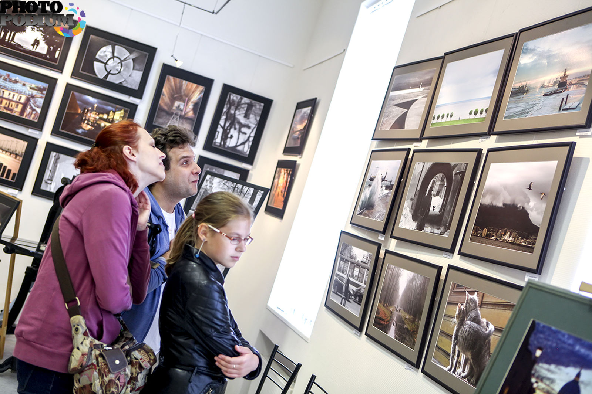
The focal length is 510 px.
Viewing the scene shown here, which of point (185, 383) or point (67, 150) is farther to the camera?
point (67, 150)

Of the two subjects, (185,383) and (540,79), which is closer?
(185,383)

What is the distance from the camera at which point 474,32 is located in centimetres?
341

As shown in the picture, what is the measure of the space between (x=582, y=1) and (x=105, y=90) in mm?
5790

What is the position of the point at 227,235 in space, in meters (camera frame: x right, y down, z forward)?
(-0.32, 0.18, 2.38)

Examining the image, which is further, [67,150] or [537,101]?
[67,150]

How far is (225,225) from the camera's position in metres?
2.40

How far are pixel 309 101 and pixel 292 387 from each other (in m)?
3.39

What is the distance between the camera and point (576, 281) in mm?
2217

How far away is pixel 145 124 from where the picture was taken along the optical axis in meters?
6.80

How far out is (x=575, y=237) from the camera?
2.28 meters

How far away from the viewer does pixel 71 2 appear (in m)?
6.59

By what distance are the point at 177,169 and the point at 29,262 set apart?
4689 millimetres

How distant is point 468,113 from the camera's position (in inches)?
125

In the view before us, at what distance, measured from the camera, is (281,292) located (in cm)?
560

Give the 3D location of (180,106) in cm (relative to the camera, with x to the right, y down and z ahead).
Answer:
(-159, -125, 695)

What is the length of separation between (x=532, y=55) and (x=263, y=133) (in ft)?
15.9

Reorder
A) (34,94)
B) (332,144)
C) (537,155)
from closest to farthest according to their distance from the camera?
(537,155) < (332,144) < (34,94)

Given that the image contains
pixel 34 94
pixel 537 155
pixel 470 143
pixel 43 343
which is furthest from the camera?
pixel 34 94

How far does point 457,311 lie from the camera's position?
9.12 feet

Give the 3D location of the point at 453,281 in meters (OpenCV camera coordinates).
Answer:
(0.89, 0.48, 2.89)

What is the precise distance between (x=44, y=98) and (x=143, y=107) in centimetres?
123

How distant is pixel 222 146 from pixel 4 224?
2.98 m
